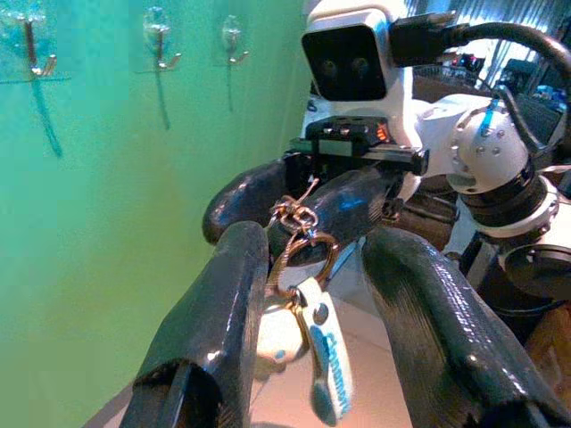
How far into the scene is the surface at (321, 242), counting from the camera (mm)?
112 millimeters
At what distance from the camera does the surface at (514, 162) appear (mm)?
212 millimeters
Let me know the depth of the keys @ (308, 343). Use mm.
117 millimeters
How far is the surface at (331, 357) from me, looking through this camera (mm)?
117 millimeters
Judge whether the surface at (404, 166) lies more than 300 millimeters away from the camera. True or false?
false
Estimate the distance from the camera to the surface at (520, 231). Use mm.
243 millimeters
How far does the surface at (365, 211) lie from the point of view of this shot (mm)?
141 millimeters
